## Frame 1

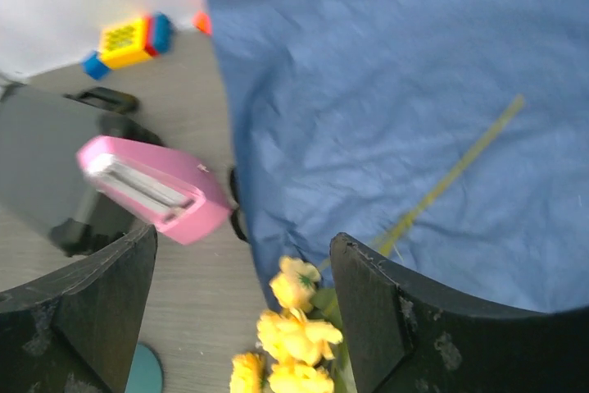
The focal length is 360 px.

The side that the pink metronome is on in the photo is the left.
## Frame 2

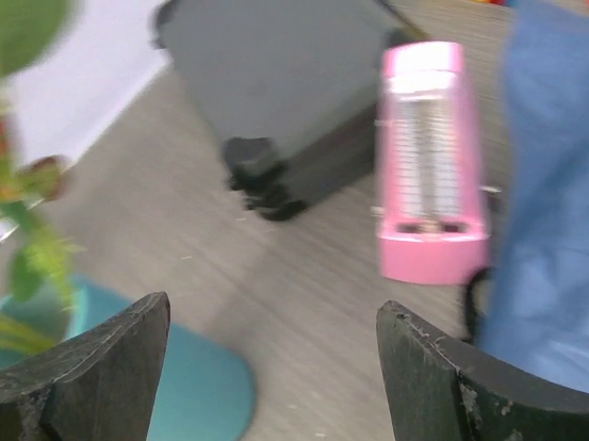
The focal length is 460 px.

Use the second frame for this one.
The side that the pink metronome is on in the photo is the right.
